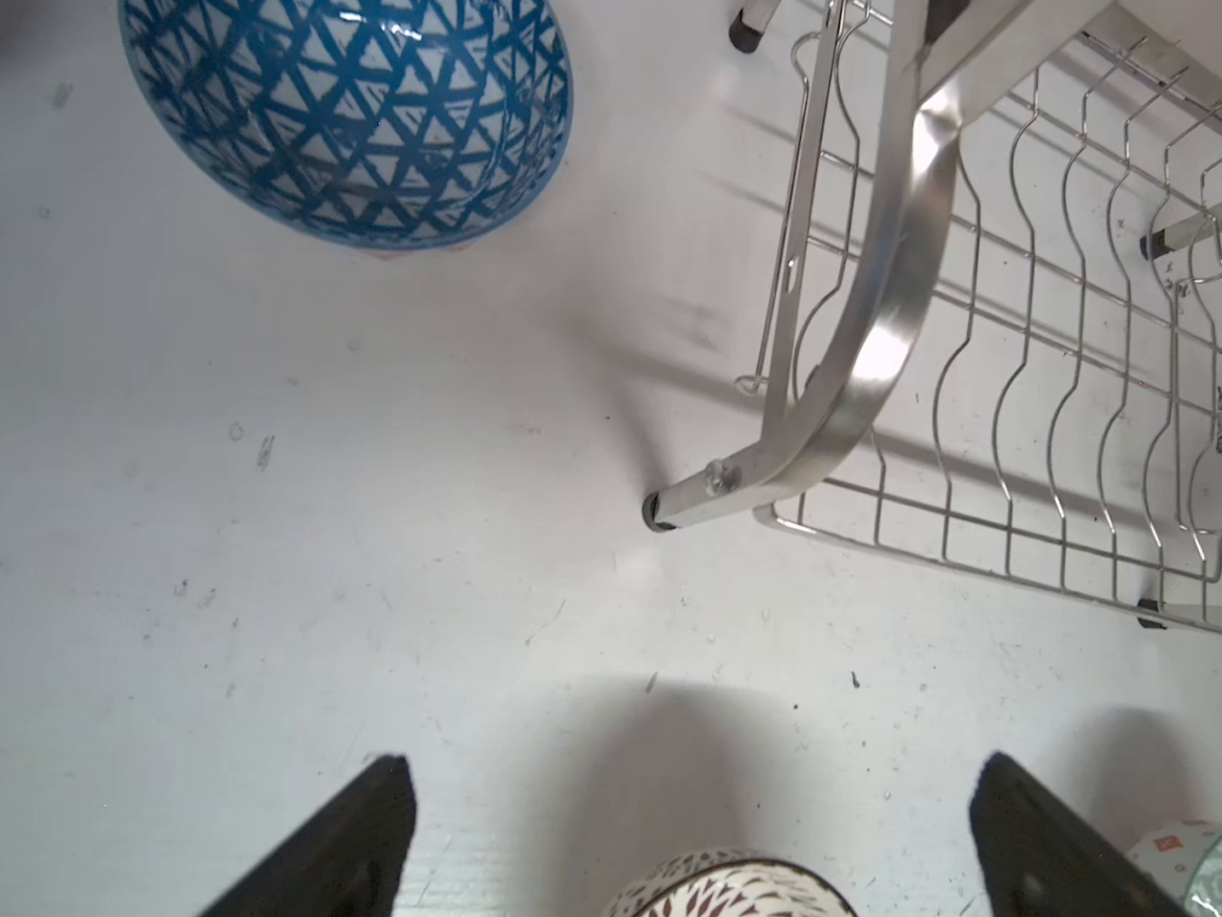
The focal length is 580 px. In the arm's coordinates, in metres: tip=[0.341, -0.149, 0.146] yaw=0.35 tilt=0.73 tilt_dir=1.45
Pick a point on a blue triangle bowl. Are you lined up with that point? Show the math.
Blue triangle bowl: at (360, 85)
Going straight down, the gripper lands at: (550, 657)
Gap right in the picture ≈ -0.076 m
Gap up in the picture ≈ 0.193 m
Picture right, in the arm's axes = (cos(yaw), sin(yaw)) = (cos(0.35), sin(0.35)) = (0.939, 0.343)
Picture up, in the arm's axes = (-sin(yaw), cos(yaw)) = (-0.343, 0.939)
Move = gap right × picture right + gap up × picture up = -0.076 × (0.939, 0.343) + 0.193 × (-0.343, 0.939) = (-0.138, 0.155) m
Target = tip + move = (0.341, -0.149) + (-0.138, 0.155) = (0.203, 0.006) m
Distance to move = √((-0.138)² + 0.155²) = 0.208 m
Lined up (within 0.02 m)? 0.208 ≥ 0.02, so no
